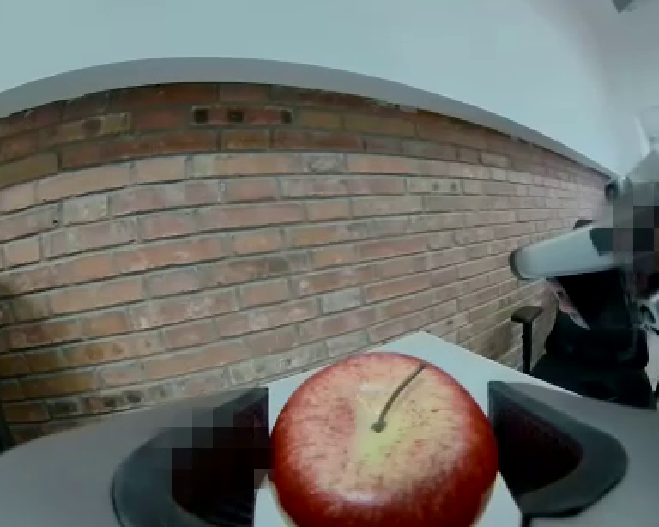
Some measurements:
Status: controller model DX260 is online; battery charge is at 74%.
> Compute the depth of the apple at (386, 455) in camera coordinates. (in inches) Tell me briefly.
About 2.2 inches.
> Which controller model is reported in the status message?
DX260
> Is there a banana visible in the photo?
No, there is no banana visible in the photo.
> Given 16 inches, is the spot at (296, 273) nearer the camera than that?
No
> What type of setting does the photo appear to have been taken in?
It appears to be an indoor room with a table and a chair.
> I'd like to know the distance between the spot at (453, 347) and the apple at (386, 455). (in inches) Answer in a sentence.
It's about 25.0 inches.
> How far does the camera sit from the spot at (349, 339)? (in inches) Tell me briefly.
Depth: 25.7 inches.
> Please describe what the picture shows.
The picture shows a red apple between two dark gripper fingers above a white surface, with a brick wall behind it and a black chair to the right.
